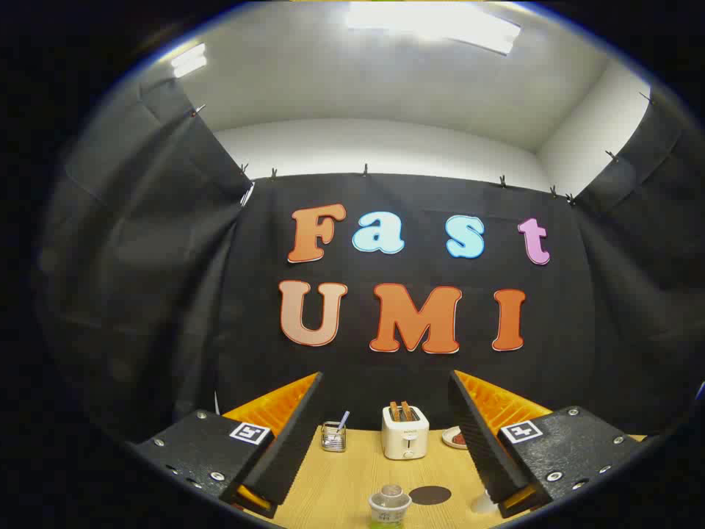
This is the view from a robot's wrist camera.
**Question:** So how far away from us is the surface at [520, 220] in this picture, in millimeters? Just the number.
**Answer:** 1023

**Question:** Estimate depth: the surface at [465, 248]. Report lengths in millimeters. Just the number.
**Answer:** 958

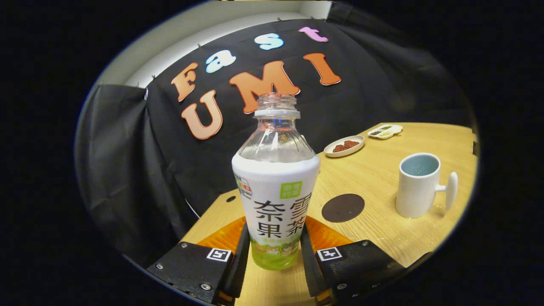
**Question:** So how far away from us is the surface at [383, 106] in this picture, in millimeters? Just the number.
**Answer:** 685

**Question:** Estimate depth: the uncapped plastic bottle seen at [275, 191]. Report lengths in millimeters. Just the number.
**Answer:** 74

